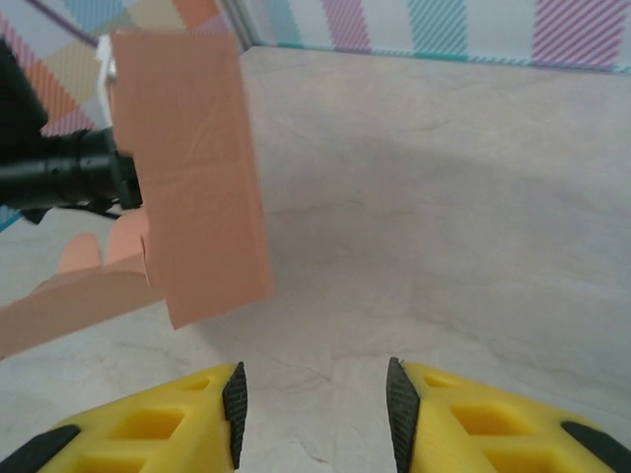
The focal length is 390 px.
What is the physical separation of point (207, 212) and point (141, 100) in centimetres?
4.2

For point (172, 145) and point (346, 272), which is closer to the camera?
point (172, 145)

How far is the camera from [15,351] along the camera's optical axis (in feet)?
0.629

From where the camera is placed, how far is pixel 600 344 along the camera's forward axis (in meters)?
0.244

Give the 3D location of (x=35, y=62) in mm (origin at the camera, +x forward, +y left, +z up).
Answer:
(632, 454, 289)

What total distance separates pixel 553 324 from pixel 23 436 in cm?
45.0

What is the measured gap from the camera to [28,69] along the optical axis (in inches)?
24.76

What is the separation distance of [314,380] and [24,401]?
0.979ft

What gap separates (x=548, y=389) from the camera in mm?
237

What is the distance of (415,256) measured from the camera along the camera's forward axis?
13.16 inches

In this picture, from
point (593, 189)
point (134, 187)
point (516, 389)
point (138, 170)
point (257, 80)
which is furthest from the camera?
point (257, 80)

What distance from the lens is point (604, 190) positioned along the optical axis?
315mm

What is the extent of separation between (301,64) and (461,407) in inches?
27.46

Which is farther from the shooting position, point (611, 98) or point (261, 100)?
point (261, 100)

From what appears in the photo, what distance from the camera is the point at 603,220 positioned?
298mm

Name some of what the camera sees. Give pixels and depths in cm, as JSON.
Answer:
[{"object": "paper box", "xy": [192, 177], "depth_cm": 13.5}]

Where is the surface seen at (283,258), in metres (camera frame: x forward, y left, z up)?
(0.385, 0.027, -0.021)

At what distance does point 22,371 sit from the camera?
403 mm
